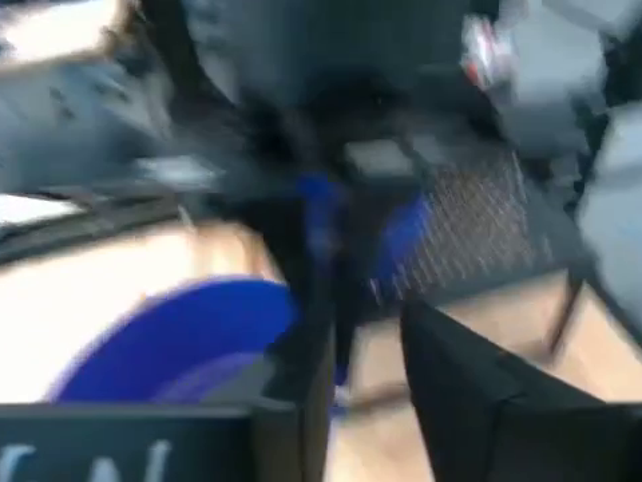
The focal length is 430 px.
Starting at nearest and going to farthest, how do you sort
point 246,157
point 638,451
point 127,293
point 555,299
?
point 638,451 → point 246,157 → point 555,299 → point 127,293

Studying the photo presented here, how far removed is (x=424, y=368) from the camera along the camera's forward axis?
0.085 meters

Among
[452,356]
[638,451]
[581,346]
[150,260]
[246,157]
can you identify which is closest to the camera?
[638,451]

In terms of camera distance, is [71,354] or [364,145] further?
[71,354]

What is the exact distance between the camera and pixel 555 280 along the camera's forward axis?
29.5 cm

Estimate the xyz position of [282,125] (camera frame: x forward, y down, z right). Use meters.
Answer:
(0.137, -0.036, -0.012)

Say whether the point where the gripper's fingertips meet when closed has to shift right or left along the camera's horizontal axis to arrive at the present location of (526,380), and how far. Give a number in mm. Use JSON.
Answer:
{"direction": "right", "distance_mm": 18}

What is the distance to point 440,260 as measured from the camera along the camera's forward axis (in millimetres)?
304

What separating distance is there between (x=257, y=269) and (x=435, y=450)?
0.448 m

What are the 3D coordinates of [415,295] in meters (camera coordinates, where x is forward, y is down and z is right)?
(0.287, 0.036, 0.063)

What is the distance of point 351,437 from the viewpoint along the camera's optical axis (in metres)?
0.361

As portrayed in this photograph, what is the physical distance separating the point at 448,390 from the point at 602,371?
37.7cm

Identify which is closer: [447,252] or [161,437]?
[161,437]

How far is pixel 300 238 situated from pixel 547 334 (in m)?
0.347

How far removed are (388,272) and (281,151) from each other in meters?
0.180

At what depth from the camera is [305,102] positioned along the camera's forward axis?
13.2cm

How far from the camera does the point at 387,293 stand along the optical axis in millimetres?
292

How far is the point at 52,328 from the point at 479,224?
0.480 m

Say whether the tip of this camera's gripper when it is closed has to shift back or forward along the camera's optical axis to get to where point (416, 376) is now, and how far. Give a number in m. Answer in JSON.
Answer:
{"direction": "back", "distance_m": 0.019}

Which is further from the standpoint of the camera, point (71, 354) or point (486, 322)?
point (71, 354)

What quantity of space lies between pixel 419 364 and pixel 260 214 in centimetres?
7.6

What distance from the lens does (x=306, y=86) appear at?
0.418ft

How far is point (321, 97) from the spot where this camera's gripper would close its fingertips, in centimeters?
6.9

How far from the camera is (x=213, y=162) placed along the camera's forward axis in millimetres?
140

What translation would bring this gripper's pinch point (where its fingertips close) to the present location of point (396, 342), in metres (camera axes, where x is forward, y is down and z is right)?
(0.310, 0.078, 0.061)

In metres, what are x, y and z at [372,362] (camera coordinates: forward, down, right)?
(0.407, 0.114, 0.049)

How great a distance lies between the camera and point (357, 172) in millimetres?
140
